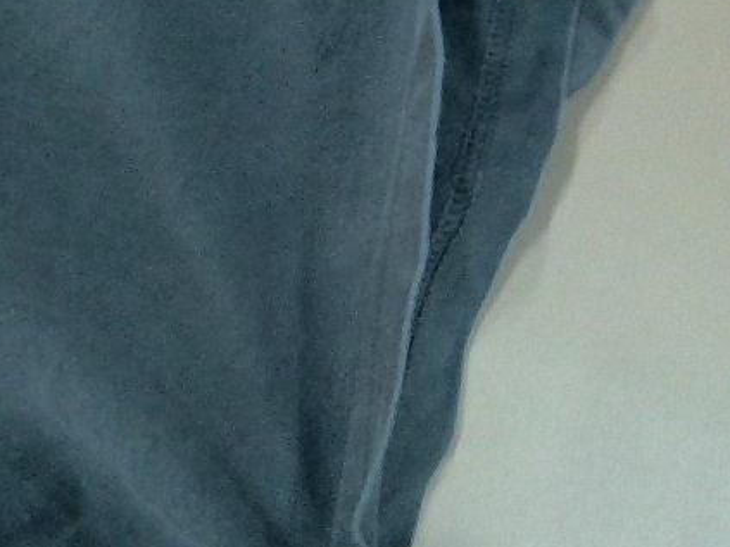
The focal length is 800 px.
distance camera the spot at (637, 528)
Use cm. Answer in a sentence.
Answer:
The spot at (637, 528) lies at roughly 20.8 cm from the camera.
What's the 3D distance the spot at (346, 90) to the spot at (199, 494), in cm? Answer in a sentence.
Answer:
The distance separating the spot at (346, 90) and the spot at (199, 494) is roughly 10.3 cm.
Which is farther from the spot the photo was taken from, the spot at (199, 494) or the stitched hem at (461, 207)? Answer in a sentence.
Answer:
Between the spot at (199, 494) and the stitched hem at (461, 207), the greater distance from the camera belongs to the stitched hem at (461, 207).
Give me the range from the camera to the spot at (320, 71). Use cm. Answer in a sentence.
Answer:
The spot at (320, 71) is at a depth of 20.2 cm.
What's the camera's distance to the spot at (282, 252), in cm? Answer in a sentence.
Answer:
The estimated depth of the spot at (282, 252) from the camera is 19.1 cm.
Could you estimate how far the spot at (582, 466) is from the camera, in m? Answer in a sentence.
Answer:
The z-distance from the camera to the spot at (582, 466) is 0.210 m.
